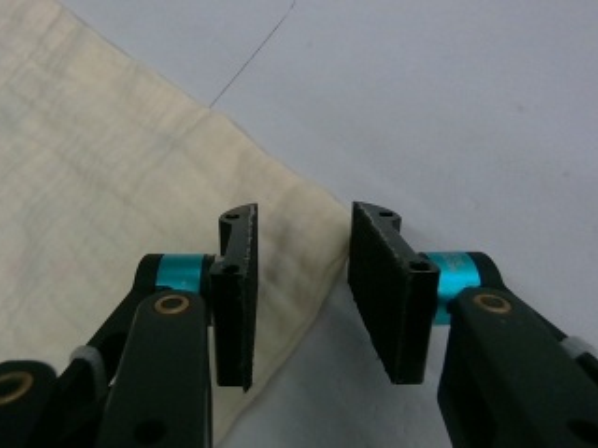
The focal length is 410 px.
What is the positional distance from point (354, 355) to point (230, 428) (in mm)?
36

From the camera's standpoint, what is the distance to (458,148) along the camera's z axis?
122mm

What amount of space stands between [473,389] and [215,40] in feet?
0.465

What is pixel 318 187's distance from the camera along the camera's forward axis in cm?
12.3

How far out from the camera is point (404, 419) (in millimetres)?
97

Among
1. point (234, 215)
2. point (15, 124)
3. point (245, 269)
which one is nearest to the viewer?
point (245, 269)

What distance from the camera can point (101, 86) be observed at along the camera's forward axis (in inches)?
5.92

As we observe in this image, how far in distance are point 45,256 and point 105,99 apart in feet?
0.206

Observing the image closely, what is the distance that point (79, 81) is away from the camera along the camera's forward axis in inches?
6.04

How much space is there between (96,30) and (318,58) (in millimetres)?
98

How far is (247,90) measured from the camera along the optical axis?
14.0 centimetres

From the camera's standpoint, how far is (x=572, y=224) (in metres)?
0.110

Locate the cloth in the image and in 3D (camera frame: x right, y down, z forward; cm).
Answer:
(8,168), at (-10.8, -2.1, 14.2)

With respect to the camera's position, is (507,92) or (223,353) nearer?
(223,353)

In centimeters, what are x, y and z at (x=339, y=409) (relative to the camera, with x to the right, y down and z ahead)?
(1.0, 4.5, 10.0)

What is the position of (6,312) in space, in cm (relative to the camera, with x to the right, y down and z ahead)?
(-9.2, 2.8, 12.0)

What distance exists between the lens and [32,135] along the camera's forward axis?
0.479 feet

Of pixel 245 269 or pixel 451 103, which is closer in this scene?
pixel 245 269
